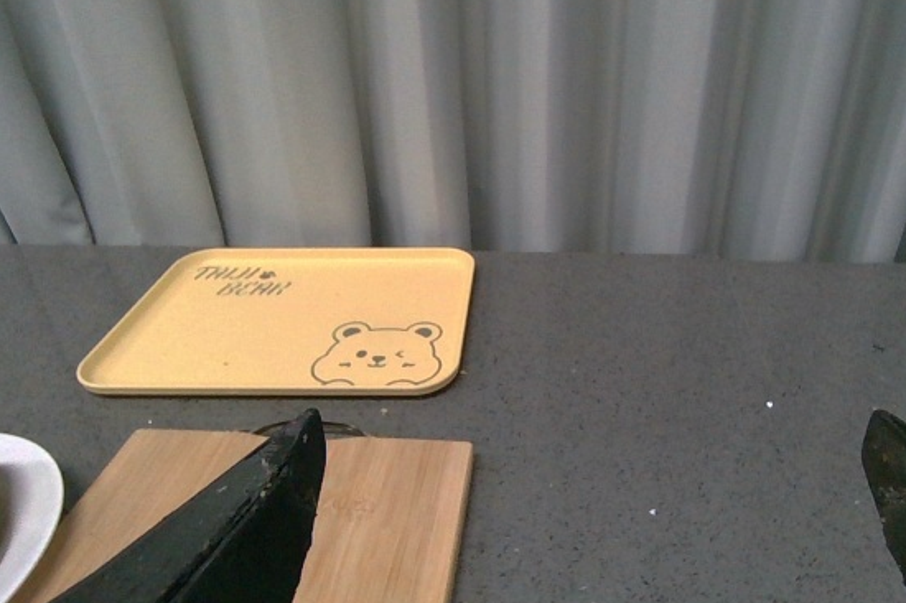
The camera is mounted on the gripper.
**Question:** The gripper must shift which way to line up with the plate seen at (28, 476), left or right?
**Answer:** left

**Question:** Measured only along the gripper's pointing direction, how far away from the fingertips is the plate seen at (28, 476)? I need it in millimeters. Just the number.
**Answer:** 211

